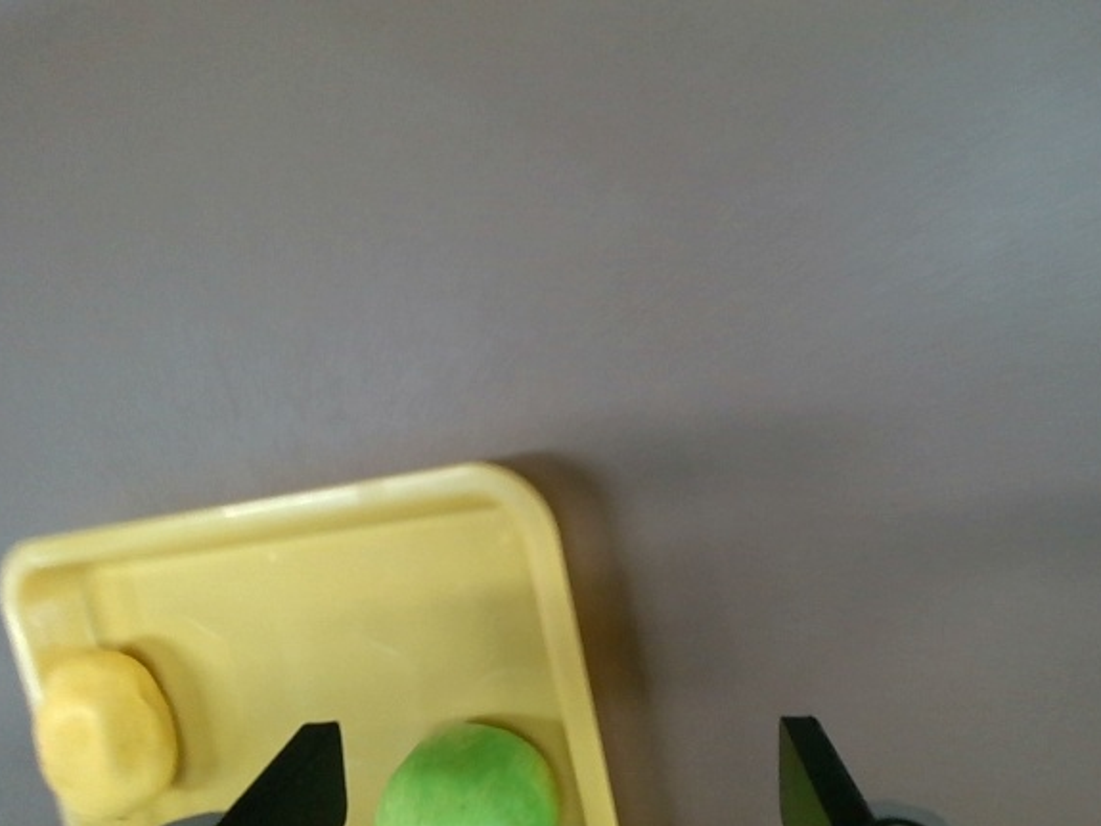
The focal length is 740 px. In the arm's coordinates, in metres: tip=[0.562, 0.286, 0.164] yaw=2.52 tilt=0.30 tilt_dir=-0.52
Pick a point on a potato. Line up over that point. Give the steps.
Potato: at (104, 727)
Where the gripper would land: (697, 546)
Error right in the image ≈ -0.290 m
Error up in the image ≈ -0.100 m
Image right, in the arm's axes = (cos(yaw), sin(yaw)) = (cos(2.52), sin(2.52)) = (-0.813, 0.582)
Image up, in the arm's axes = (-sin(yaw), cos(yaw)) = (-0.582, -0.813)
Move = error right × image right + error up × image up = -0.290 × (-0.813, 0.582) + (-0.100) × (-0.582, -0.813) = (0.294, -0.087) m
New position = tip + move = (0.562, 0.286) + (0.294, -0.087) = (0.856, 0.199) m
Distance to move = √(0.294² + (-0.087)²) = 0.307 m
Lined up before the move (within 0.02 m)? 0.307 ≥ 0.02, so no
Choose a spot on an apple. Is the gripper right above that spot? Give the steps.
Apple: at (462, 817)
Where the gripper would land: (697, 546)
Error right in the image ≈ -0.088 m
Error up in the image ≈ -0.107 m
Image right, in the arm's axes = (cos(yaw), sin(yaw)) = (cos(2.52), sin(2.52)) = (-0.813, 0.582)
Image up, in the arm's axes = (-sin(yaw), cos(yaw)) = (-0.582, -0.813)
Move = error right × image right + error up × image up = -0.088 × (-0.813, 0.582) + (-0.107) × (-0.582, -0.813) = (0.134, 0.036) m
New position = tip + move = (0.562, 0.286) + (0.134, 0.036) = (0.696, 0.322) m
Distance to move = √(0.134² + 0.036²) = 0.139 m
Lined up (within 0.02 m)? 0.139 ≥ 0.02, so no
